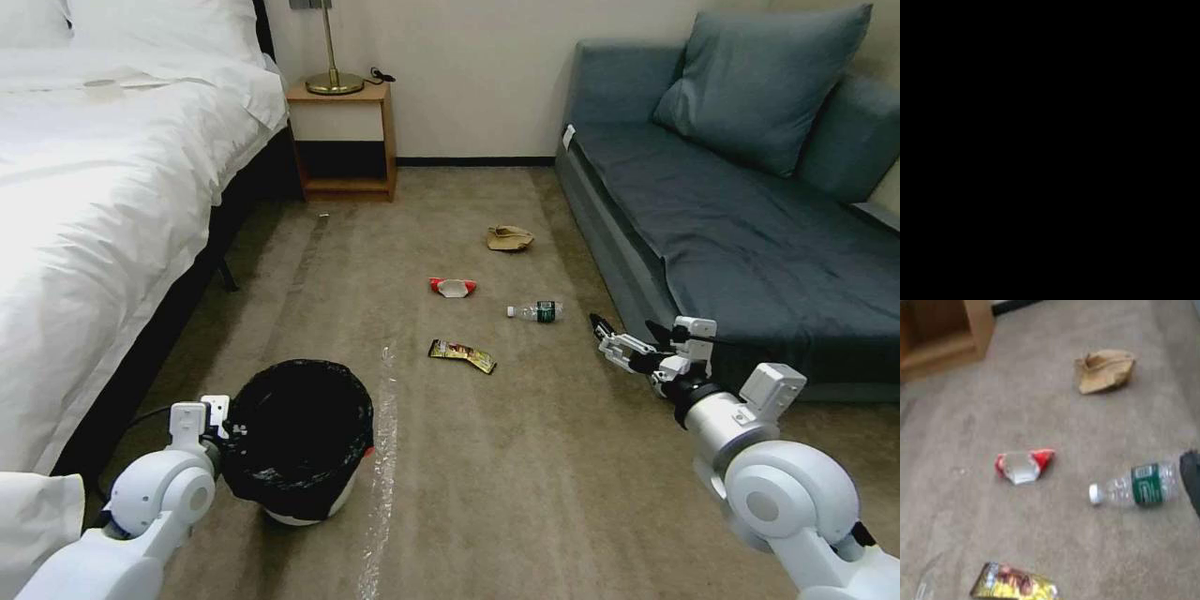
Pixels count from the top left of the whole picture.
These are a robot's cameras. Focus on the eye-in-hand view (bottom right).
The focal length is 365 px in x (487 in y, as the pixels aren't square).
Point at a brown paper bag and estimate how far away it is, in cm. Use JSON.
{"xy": [1103, 371], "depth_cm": 109.3}
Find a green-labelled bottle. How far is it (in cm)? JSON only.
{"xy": [1138, 483], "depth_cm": 73.8}
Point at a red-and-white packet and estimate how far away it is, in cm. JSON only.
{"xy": [1024, 465], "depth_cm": 94.5}
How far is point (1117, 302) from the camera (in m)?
1.50
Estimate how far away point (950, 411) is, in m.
1.35
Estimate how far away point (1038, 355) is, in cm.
141.6
